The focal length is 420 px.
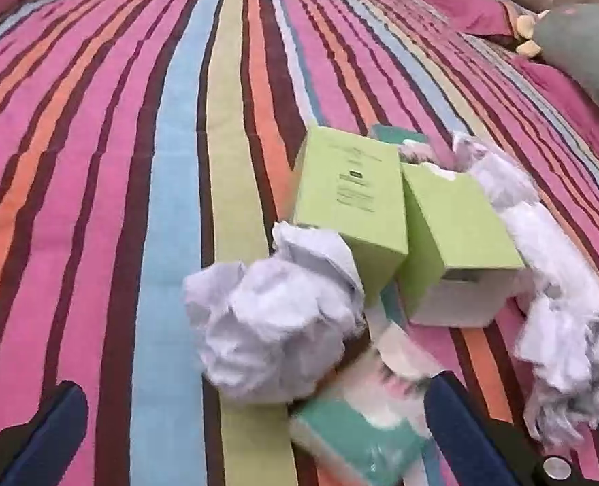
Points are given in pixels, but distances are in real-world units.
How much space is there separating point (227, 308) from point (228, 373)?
2.2 centimetres

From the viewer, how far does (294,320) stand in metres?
0.129

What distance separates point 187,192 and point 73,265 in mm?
84

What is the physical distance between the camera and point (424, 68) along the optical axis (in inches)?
20.39

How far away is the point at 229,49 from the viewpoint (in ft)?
1.353

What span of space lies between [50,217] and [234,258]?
0.112 meters

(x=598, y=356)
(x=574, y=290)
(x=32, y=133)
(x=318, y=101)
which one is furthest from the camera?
(x=318, y=101)

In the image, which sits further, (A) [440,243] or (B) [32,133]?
(B) [32,133]

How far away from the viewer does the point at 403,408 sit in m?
0.162

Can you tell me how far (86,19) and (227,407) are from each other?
19.75 inches

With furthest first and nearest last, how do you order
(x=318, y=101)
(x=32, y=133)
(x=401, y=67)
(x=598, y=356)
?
(x=401, y=67) > (x=318, y=101) > (x=32, y=133) > (x=598, y=356)

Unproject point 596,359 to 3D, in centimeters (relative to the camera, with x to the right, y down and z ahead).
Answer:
(15.0, 5.4, 16.4)

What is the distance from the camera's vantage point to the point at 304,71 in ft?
1.339

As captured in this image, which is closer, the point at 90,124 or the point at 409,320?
the point at 409,320

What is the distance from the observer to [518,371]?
0.706ft

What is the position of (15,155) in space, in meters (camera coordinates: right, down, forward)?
(-0.195, -0.065, 0.239)

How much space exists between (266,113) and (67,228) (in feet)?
0.617

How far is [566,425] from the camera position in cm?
16.5

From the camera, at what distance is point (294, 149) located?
0.998 ft

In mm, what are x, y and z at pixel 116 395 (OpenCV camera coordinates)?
(-77, 64, 157)

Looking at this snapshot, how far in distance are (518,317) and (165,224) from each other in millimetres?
227

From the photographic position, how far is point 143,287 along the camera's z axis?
7.75 inches

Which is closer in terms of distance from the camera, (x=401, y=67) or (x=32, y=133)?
(x=32, y=133)
